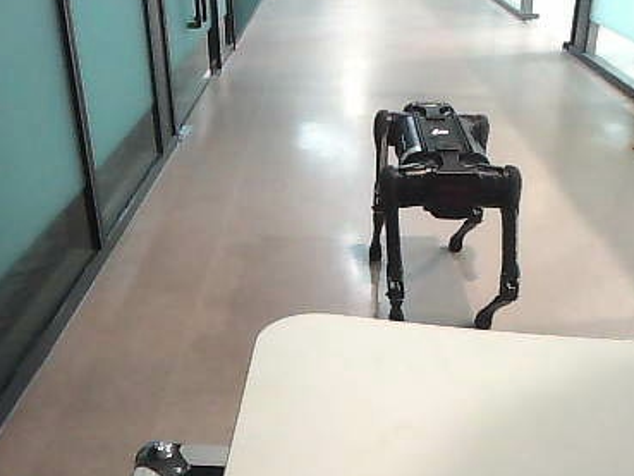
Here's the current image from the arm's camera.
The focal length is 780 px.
Range to the robot dog located at <442, 183>? In feet, please. -> 5.8ft
between point <366, 150> and point <497, 42> which is further from camera -> point <497, 42>
Next, the distance between point <631, 198> and the robot dog located at <442, 183>. In feet, please. -> 4.5ft
Which is farther from the spot the photo was taken from, point <461, 18> or point <631, 198>? -> point <461, 18>
Estimate the camera's range to point <207, 332>. In feet, please. -> 6.6ft
